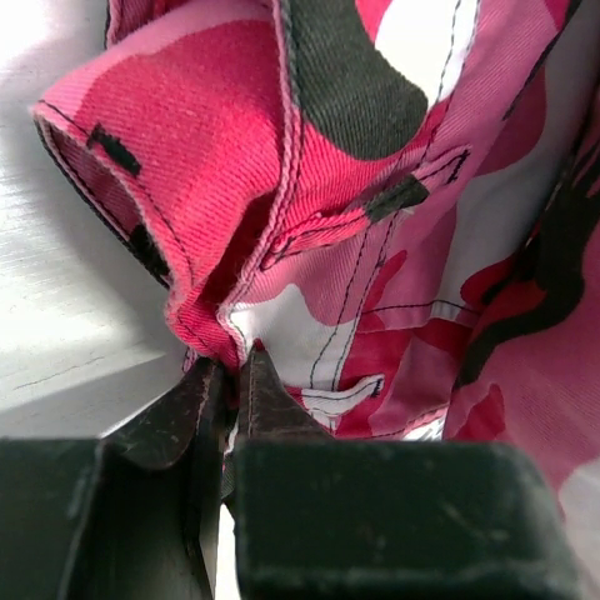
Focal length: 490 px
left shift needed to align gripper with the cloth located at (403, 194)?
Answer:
no
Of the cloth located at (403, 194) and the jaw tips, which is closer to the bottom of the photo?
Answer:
the jaw tips
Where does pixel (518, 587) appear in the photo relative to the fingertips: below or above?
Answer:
below
